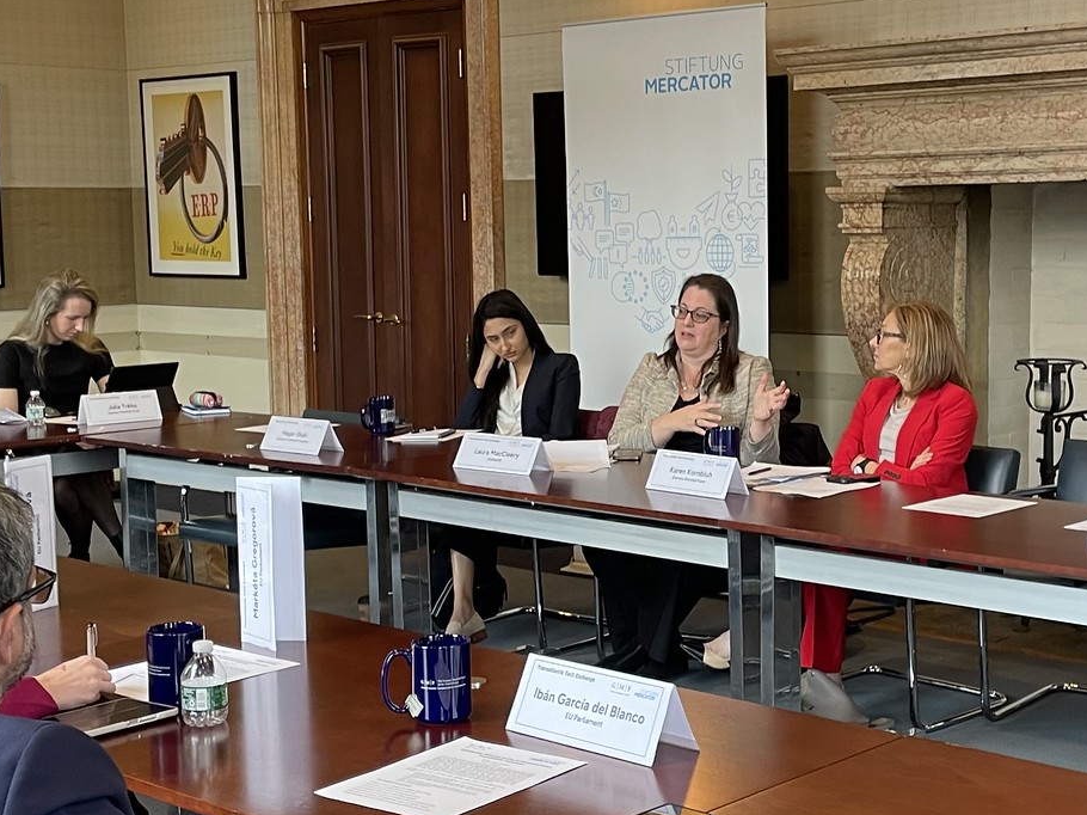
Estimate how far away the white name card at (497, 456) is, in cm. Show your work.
Edges: (456, 452), (542, 456)
True size ≈ 23.7 cm
Size in pixels = sqrt((542 - 456)^2 + (456 - 452)^2) = 86 px
Focal length ≈ 1830 px
Distance = focal length * true size / size in pixels = 1830 * 23.7 / 86 = 504.3 cm
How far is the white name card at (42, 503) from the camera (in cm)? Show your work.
Edges: (22, 458), (37, 612)
True size ≈ 28.9 cm
Size in pixels = sqrt((37 - 22)^2 + (612 - 458)^2) = 155 px
Distance = focal length * true size / size in pixels = 1830 * 28.9 / 155 = 341.2 cm
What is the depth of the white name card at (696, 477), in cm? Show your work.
Edges: (650, 469), (746, 480)
True size ≈ 24.7 cm
Size in pixels = sqrt((746 - 650)^2 + (480 - 469)^2) = 97 px
Distance = focal length * true size / size in pixels = 1830 * 24.7 / 97 = 466.0 cm
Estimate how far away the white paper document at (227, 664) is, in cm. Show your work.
Edges: (120, 694), (293, 660)
True size ≈ 28.3 cm
Size in pixels = sqrt((293 - 120)^2 + (694 - 660)^2) = 176 px
Distance = focal length * true size / size in pixels = 1830 * 28.3 / 176 = 294.3 cm
